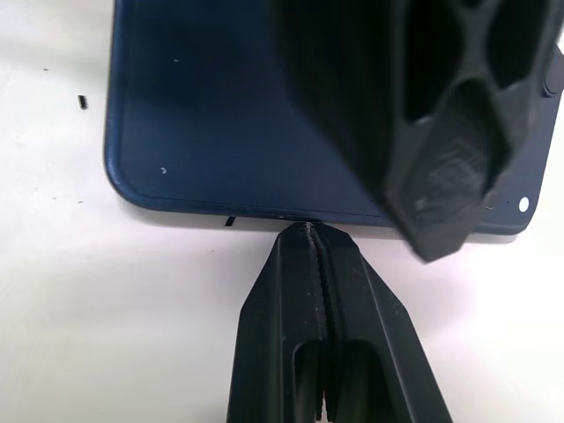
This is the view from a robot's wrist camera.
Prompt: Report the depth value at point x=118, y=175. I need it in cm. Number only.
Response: 8.1

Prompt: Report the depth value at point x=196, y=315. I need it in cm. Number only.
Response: 9.1

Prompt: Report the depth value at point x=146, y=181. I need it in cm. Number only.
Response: 8.0

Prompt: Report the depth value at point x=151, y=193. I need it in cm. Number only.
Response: 8.0

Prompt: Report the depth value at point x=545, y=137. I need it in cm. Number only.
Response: 14.4

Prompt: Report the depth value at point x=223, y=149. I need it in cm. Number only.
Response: 8.6

